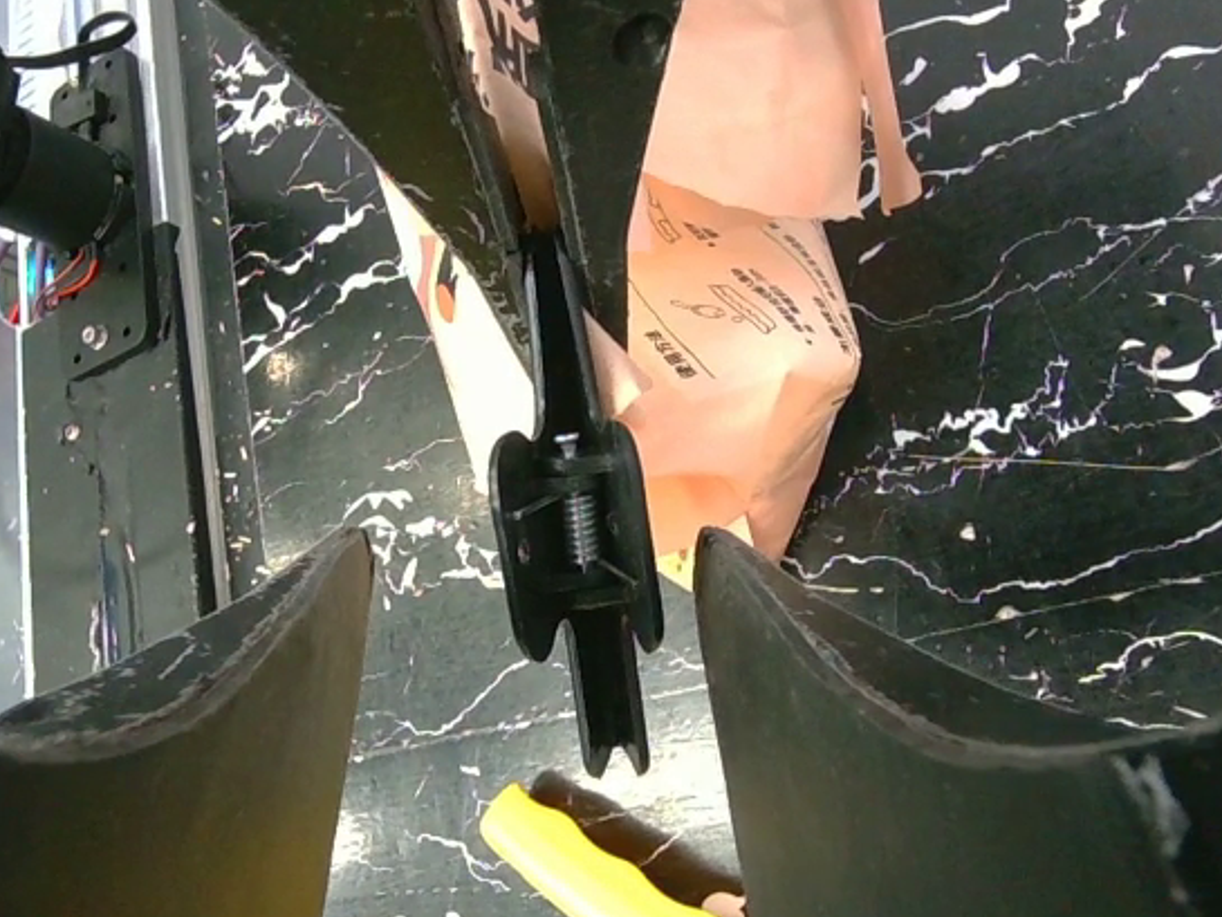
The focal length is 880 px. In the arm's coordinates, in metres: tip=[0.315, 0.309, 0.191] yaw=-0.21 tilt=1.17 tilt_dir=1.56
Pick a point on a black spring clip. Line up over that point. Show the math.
Black spring clip: at (577, 532)
Where the gripper would land: (536, 554)
Error right in the image ≈ 0.010 m
Error up in the image ≈ 0.003 m
Image right, in the arm's axes = (cos(yaw), sin(yaw)) = (cos(-0.21), sin(-0.21)) = (0.978, -0.208)
Image up, in the arm's axes = (-sin(yaw), cos(yaw)) = (0.208, 0.978)
Move = error right × image right + error up × image up = 0.010 × (0.978, -0.208) + 0.003 × (0.208, 0.978) = (0.010, 0.001) m
Target = tip + move = (0.315, 0.309) + (0.010, 0.001) = (0.325, 0.310) m
Length of the move = √(0.010² + 0.001²) = 0.010 m
Already lined up (within 0.02 m)? 0.010 < 0.02, so yes
